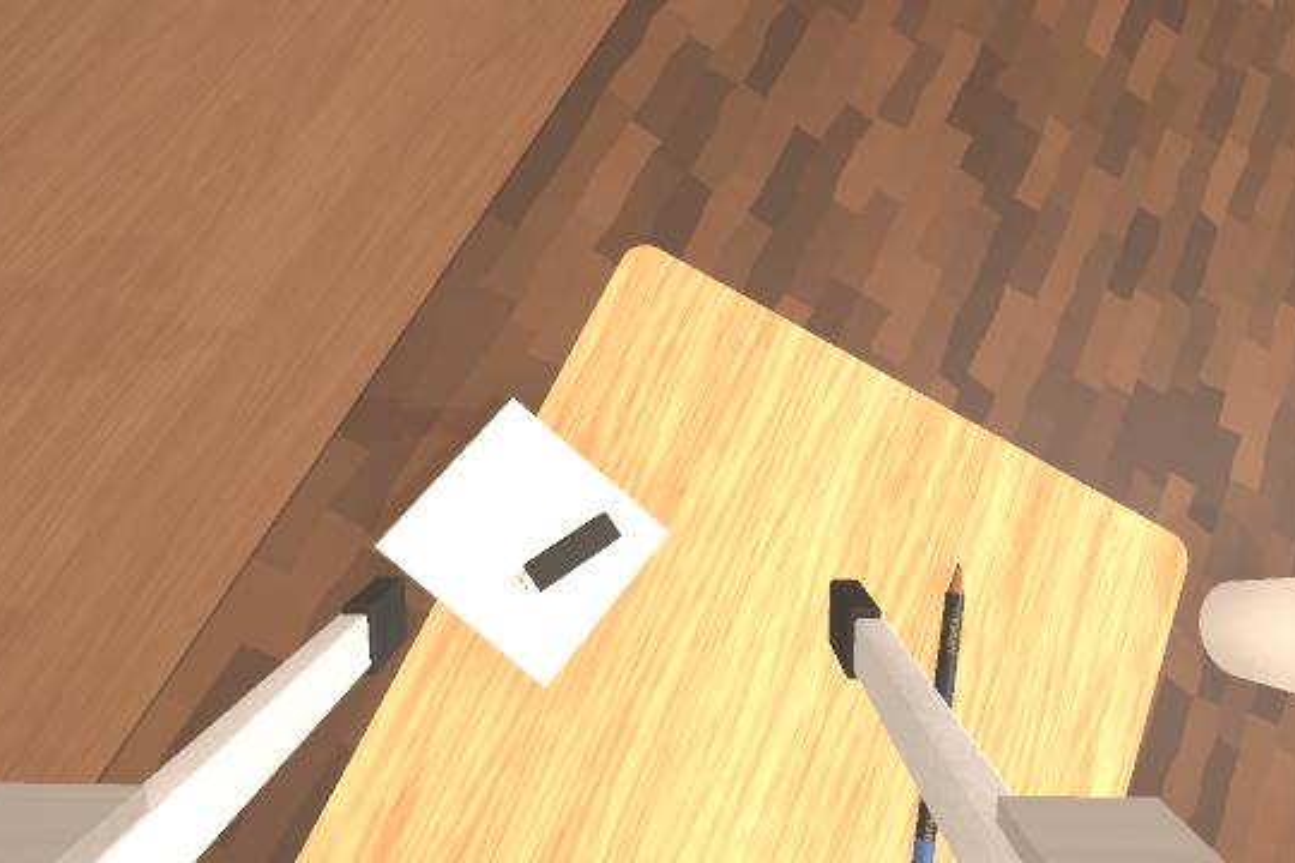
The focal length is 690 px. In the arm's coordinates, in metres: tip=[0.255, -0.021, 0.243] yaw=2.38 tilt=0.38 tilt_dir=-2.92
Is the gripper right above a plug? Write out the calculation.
Plug: pixel (567, 554)
Spot straight below the gripper: (558, 574)
Gap right in the picture ≈ 0.003 m
Gap up in the picture ≈ 0.008 m
Picture right, in the arm's axes = (cos(yaw), sin(yaw)) = (cos(2.38), sin(2.38)) = (-0.724, 0.690)
Picture up, in the arm's axes = (-sin(yaw), cos(yaw)) = (-0.690, -0.724)
Move = gap right × picture right + gap up × picture up = 0.003 × (-0.724, 0.690) + 0.008 × (-0.690, -0.724) = (-0.008, -0.004) m
Goal = tip + move = (0.255, -0.021) + (-0.008, -0.004) = (0.247, -0.025) m
Length of the move = √((-0.008)² + (-0.004)²) = 0.009 m
Lined up (within 0.02 m)? 0.009 < 0.02, so yes
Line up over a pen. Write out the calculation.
Pen: pixel (946, 684)
Spot straight below the gripper: (558, 574)
Gap right in the picture ≈ 0.192 m
Gap up in the picture ≈ -0.053 m
Picture right, in the arm's axes = (cos(yaw), sin(yaw)) = (cos(2.38), sin(2.38)) = (-0.724, 0.690)
Picture up, in the arm's axes = (-sin(yaw), cos(yaw)) = (-0.690, -0.724)
Move = gap right × picture right + gap up × picture up = 0.192 × (-0.724, 0.690) + (-0.053) × (-0.690, -0.724) = (-0.102, 0.171) m
Goal = tip + move = (0.255, -0.021) + (-0.102, 0.171) = (0.153, 0.150) m
Length of the move = √((-0.102)² + 0.171²) = 0.199 m
Lined up already (within 0.02 m)? 0.199 ≥ 0.02, so no
